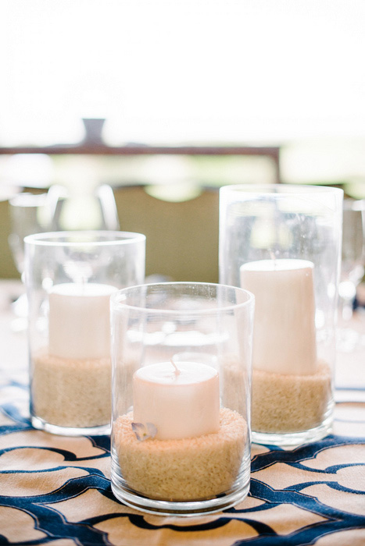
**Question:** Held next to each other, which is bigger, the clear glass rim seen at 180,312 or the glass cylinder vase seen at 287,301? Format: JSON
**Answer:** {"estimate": "glass cylinder vase"}

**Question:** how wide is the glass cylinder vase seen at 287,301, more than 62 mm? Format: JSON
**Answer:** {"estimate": true}

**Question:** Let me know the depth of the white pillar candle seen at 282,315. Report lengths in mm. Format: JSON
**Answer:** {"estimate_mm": 887}

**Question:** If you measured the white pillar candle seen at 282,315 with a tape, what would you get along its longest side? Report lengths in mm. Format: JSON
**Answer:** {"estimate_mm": 110}

